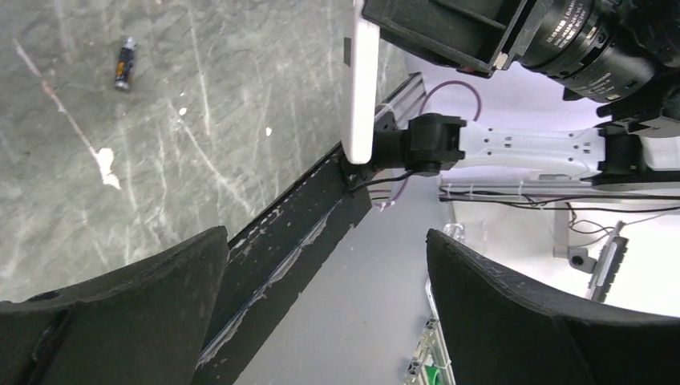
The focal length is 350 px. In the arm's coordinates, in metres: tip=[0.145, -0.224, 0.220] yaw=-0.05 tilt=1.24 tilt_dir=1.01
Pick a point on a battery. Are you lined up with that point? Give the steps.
Battery: at (126, 58)
Where the gripper would land if lowered straight down: (112, 226)
Gap right in the image: about -0.004 m
Gap up in the image: about 0.133 m
Image right, in the arm's axes = (cos(yaw), sin(yaw)) = (cos(-0.05), sin(-0.05)) = (0.999, -0.050)
Image up, in the arm's axes = (-sin(yaw), cos(yaw)) = (0.050, 0.999)
Move = gap right * image right + gap up * image up = -0.004 * (0.999, -0.050) + 0.133 * (0.050, 0.999) = (0.003, 0.133) m
Goal = tip + move = (0.145, -0.224) + (0.003, 0.133) = (0.148, -0.091) m
Distance to move = sqrt(0.003^2 + 0.133^2) = 0.133 m
Lined up (within 0.02 m)? 0.133 >= 0.02, so no
